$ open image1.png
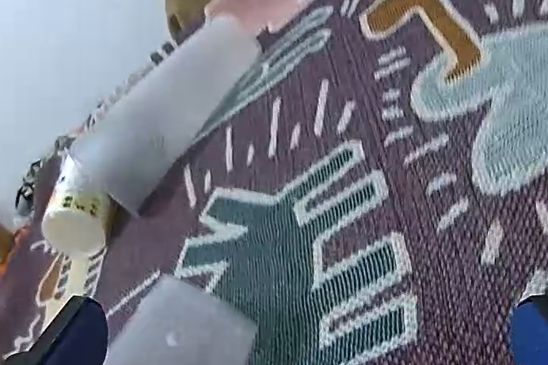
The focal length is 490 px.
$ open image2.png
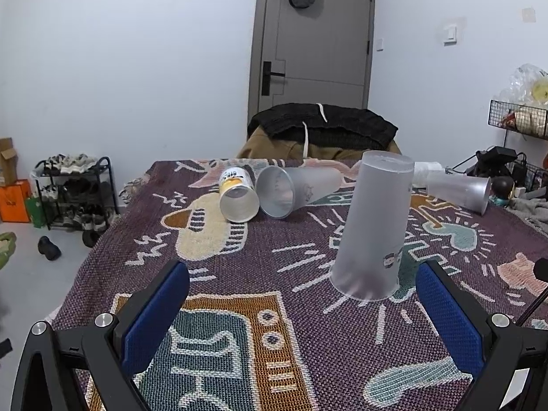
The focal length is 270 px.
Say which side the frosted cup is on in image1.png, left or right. Left.
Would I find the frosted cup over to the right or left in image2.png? Right.
